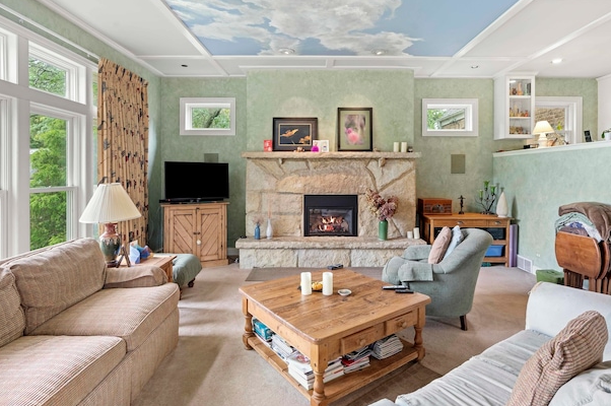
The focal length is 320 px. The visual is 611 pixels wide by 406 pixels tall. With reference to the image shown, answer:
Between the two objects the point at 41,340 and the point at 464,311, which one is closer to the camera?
the point at 41,340

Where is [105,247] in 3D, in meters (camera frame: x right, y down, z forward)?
(-1.70, 0.38, 2.78)

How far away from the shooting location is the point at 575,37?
11.9 ft

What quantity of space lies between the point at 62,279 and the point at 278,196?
3.11 metres

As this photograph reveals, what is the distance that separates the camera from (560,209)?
3.44 metres

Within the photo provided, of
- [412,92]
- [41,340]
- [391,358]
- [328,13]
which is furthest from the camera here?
[412,92]

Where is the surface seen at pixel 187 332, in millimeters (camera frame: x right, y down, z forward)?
(-1009, 1108, 2782)

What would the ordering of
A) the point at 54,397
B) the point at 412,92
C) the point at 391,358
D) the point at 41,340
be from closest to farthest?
the point at 54,397, the point at 41,340, the point at 391,358, the point at 412,92

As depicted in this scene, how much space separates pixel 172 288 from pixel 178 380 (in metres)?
0.66

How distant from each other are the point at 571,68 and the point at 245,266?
18.5 feet

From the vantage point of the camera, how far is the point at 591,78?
203 inches

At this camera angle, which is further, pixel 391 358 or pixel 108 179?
pixel 108 179

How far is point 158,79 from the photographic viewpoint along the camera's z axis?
209 inches

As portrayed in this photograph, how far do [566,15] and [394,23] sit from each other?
1677 millimetres

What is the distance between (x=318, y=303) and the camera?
2193 mm

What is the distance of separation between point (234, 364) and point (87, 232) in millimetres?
2555

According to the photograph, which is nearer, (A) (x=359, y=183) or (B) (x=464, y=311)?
(B) (x=464, y=311)

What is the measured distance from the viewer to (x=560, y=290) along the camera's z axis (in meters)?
1.81

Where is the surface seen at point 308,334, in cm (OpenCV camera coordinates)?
(2, 72, 176)

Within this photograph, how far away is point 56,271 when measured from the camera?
2.09m

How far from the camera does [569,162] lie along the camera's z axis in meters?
3.64

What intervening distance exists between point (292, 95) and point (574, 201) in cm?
384

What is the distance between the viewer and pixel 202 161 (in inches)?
213
